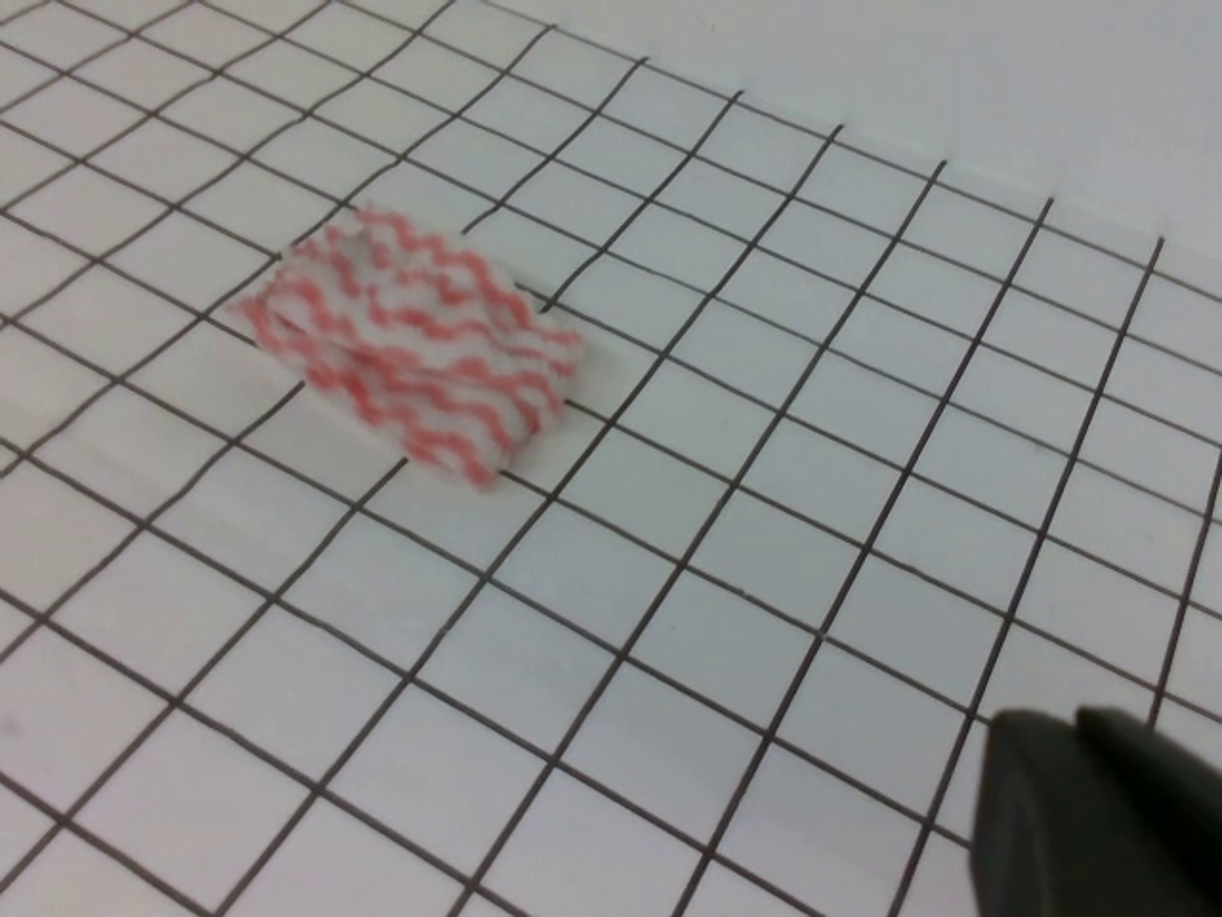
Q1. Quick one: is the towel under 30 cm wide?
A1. Yes.

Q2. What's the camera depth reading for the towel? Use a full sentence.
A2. Measured from the camera, the towel is 38.3 cm away.

